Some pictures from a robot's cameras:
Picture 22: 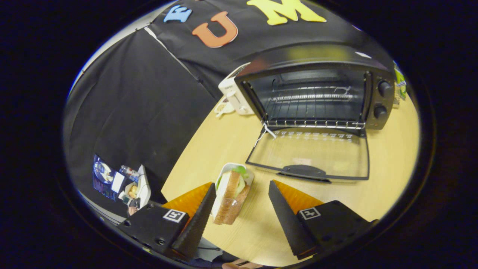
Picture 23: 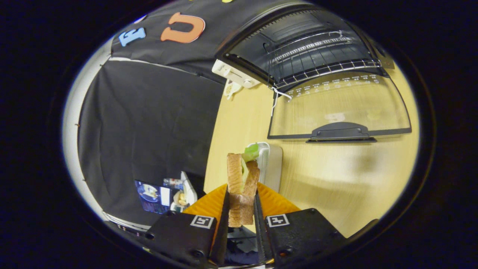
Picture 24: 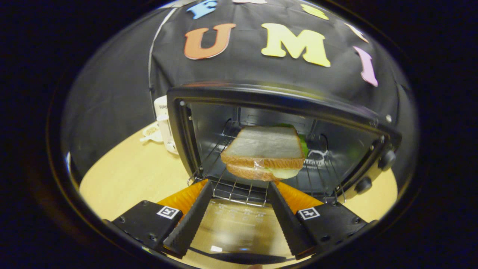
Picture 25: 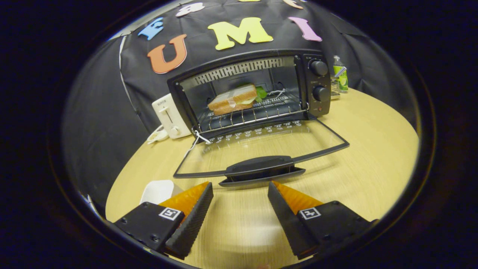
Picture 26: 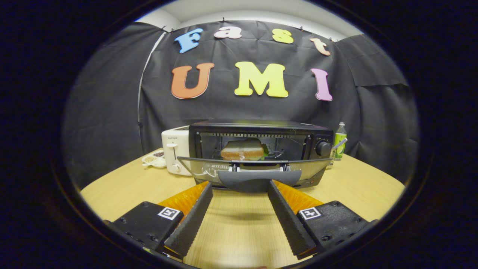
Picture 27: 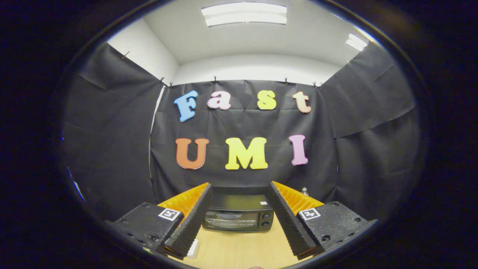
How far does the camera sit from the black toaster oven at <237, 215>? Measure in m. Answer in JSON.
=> {"value_m": 0.413}
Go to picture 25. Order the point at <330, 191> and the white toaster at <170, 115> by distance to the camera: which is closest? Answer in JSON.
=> {"value": "point at <330, 191>"}
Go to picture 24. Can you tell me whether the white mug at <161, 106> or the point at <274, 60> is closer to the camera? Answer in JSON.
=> {"value": "white mug at <161, 106>"}
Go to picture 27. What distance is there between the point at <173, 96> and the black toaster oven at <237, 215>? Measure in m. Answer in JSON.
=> {"value_m": 1.433}
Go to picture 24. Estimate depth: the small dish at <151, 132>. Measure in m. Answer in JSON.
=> {"value_m": 0.368}
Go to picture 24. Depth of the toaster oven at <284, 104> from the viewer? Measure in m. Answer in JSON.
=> {"value_m": 0.093}
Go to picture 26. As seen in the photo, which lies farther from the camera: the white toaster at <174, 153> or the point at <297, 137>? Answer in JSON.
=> {"value": "white toaster at <174, 153>"}
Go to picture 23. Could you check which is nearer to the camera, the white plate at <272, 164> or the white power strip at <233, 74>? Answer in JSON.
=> {"value": "white plate"}
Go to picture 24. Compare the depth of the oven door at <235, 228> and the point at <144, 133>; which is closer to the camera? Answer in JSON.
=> {"value": "oven door at <235, 228>"}
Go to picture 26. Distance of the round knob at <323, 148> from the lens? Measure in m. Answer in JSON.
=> {"value_m": 0.217}
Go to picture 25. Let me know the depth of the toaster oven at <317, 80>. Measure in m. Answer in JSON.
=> {"value_m": 0.176}
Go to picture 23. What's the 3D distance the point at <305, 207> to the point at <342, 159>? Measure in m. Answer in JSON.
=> {"value_m": 0.122}
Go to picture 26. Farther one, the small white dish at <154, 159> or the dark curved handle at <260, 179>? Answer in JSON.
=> {"value": "small white dish"}
